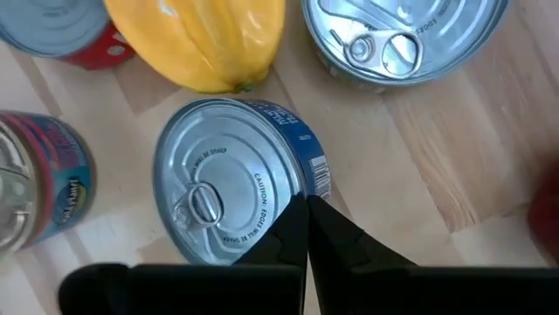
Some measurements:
> Before I do anything, I need to know how wide the silver pull-tab lid located at (363, 48) is. A rough figure will do. Answer in a sentence.
The silver pull-tab lid located at (363, 48) is roughly 2 centimetres across.
> The silver pull-tab lid located at (363, 48) length? A rough figure will do. Answer in a sentence.
Judging from the image, the silver pull-tab lid located at (363, 48) is about 3 centimetres long.
